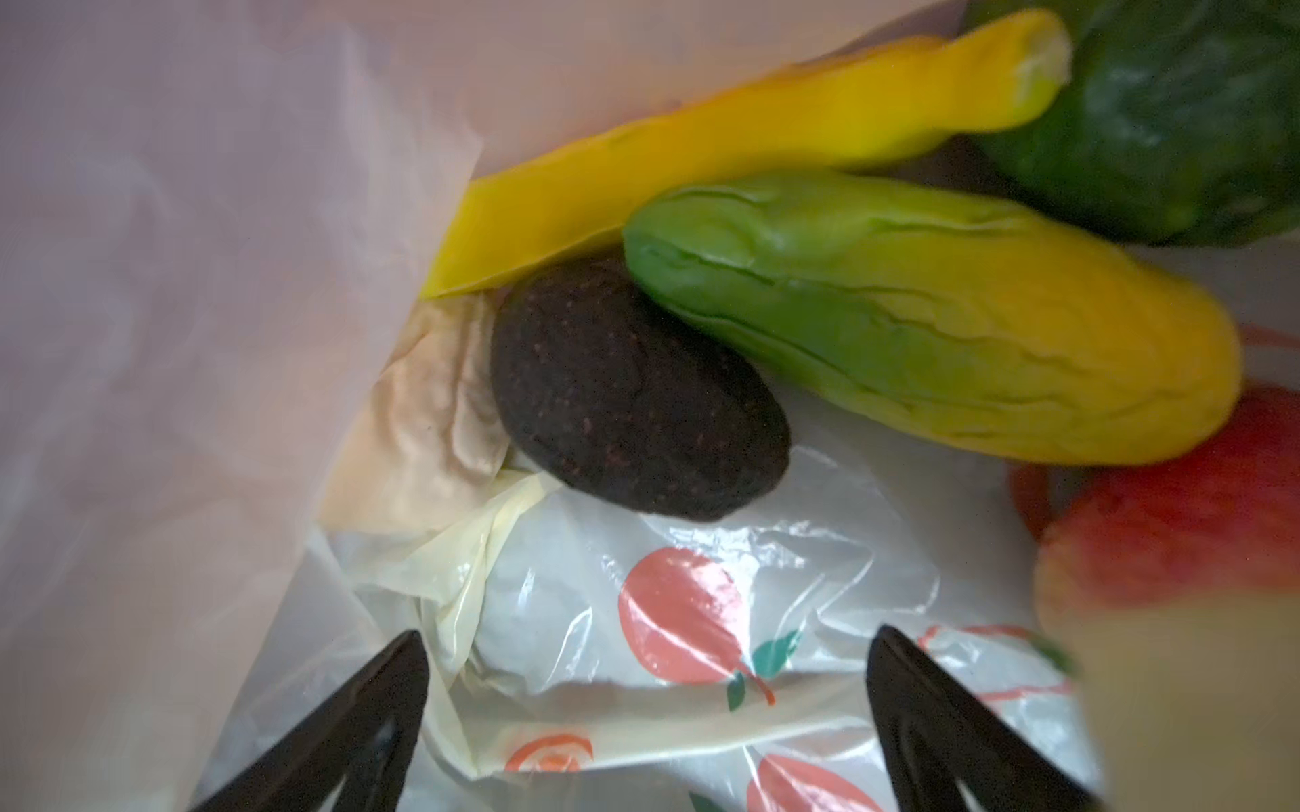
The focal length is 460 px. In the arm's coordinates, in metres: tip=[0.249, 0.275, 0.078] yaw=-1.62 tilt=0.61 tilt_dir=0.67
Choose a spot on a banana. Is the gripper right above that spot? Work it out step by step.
Banana: at (739, 147)
Spot straight below the gripper: (711, 558)
Gap right in the image: about 0.017 m
Gap up in the image: about 0.105 m
Image right, in the arm's axes = (cos(yaw), sin(yaw)) = (cos(-1.62), sin(-1.62)) = (-0.049, -0.999)
Image up, in the arm's axes = (-sin(yaw), cos(yaw)) = (0.999, -0.049)
Move = gap right * image right + gap up * image up = 0.017 * (-0.049, -0.999) + 0.105 * (0.999, -0.049) = (0.104, -0.022) m
Goal = tip + move = (0.249, 0.275) + (0.104, -0.022) = (0.353, 0.253) m
Length of the move = sqrt(0.104^2 + (-0.022)^2) = 0.106 m
Lined up (within 0.02 m)? 0.106 >= 0.02, so no
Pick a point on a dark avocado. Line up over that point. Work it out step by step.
Dark avocado: at (634, 401)
Spot straight below the gripper: (711, 558)
Gap right in the image: about -0.006 m
Gap up in the image: about 0.049 m
Image right, in the arm's axes = (cos(yaw), sin(yaw)) = (cos(-1.62), sin(-1.62)) = (-0.049, -0.999)
Image up, in the arm's axes = (-sin(yaw), cos(yaw)) = (0.999, -0.049)
Move = gap right * image right + gap up * image up = -0.006 * (-0.049, -0.999) + 0.049 * (0.999, -0.049) = (0.049, 0.004) m
Goal = tip + move = (0.249, 0.275) + (0.049, 0.004) = (0.298, 0.279) m
Length of the move = sqrt(0.049^2 + 0.004^2) = 0.049 m
Lined up before the move (within 0.02 m)? 0.049 >= 0.02, so no
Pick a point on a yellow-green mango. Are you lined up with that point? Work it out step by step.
Yellow-green mango: at (950, 317)
Spot straight below the gripper: (711, 558)
Gap right in the image: about 0.058 m
Gap up in the image: about 0.064 m
Image right, in the arm's axes = (cos(yaw), sin(yaw)) = (cos(-1.62), sin(-1.62)) = (-0.049, -0.999)
Image up, in the arm's axes = (-sin(yaw), cos(yaw)) = (0.999, -0.049)
Move = gap right * image right + gap up * image up = 0.058 * (-0.049, -0.999) + 0.064 * (0.999, -0.049) = (0.061, -0.061) m
Goal = tip + move = (0.249, 0.275) + (0.061, -0.061) = (0.310, 0.214) m
Length of the move = sqrt(0.061^2 + (-0.061)^2) = 0.086 m
Lined up (within 0.02 m)? 0.086 >= 0.02, so no
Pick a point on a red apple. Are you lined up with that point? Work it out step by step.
Red apple: at (1160, 526)
Spot straight below the gripper: (711, 558)
Gap right in the image: about 0.093 m
Gap up in the image: about 0.027 m
Image right, in the arm's axes = (cos(yaw), sin(yaw)) = (cos(-1.62), sin(-1.62)) = (-0.049, -0.999)
Image up, in the arm's axes = (-sin(yaw), cos(yaw)) = (0.999, -0.049)
Move = gap right * image right + gap up * image up = 0.093 * (-0.049, -0.999) + 0.027 * (0.999, -0.049) = (0.022, -0.094) m
Goal = tip + move = (0.249, 0.275) + (0.022, -0.094) = (0.271, 0.181) m
Length of the move = sqrt(0.022^2 + (-0.094)^2) = 0.097 m
Lined up (within 0.02 m)? 0.097 >= 0.02, so no
